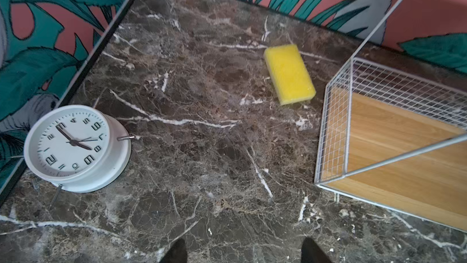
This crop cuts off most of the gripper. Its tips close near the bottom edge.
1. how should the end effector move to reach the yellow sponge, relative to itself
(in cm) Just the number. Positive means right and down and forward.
(9.1, -2.2, 32.0)
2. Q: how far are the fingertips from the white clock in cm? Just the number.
28.5
